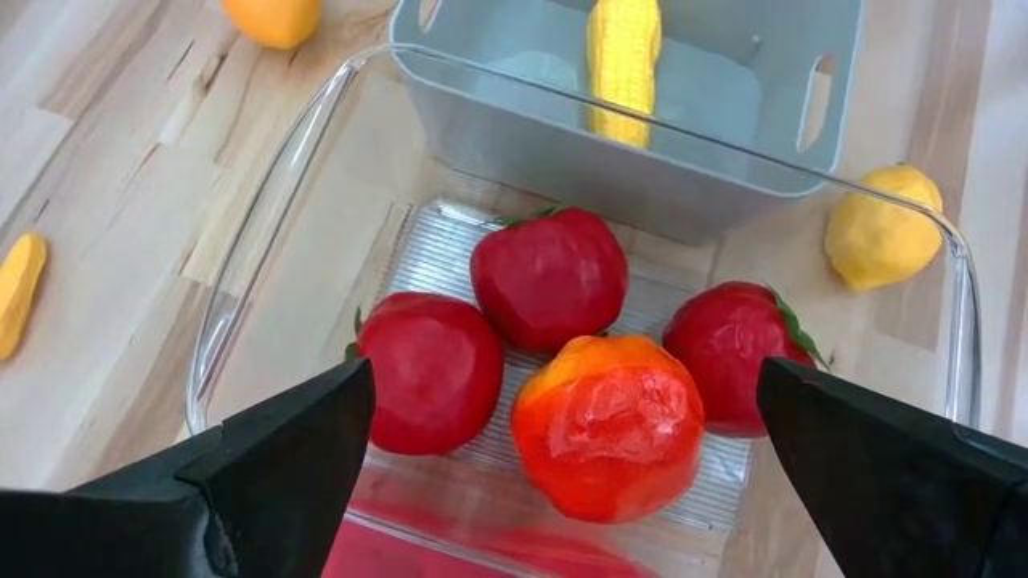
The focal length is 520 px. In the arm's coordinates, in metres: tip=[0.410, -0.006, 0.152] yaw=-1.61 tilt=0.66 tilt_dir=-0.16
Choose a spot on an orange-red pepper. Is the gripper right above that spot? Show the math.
Orange-red pepper: at (611, 424)
Where the gripper would land: (525, 417)
Error right in the image ≈ 0.029 m
Error up in the image ≈ -0.003 m
Image right, in the arm's axes = (cos(yaw), sin(yaw)) = (cos(-1.61), sin(-1.61)) = (-0.039, -0.999)
Image up, in the arm's axes = (-sin(yaw), cos(yaw)) = (0.999, -0.039)
Move = error right × image right + error up × image up = 0.029 × (-0.039, -0.999) + (-0.003) × (0.999, -0.039) = (-0.004, -0.029) m
New position = tip + move = (0.410, -0.006) + (-0.004, -0.029) = (0.406, -0.035) m
Length of the move = √((-0.004)² + (-0.029)²) = 0.029 m
Lined up (within 0.02 m)? 0.029 ≥ 0.02, so no
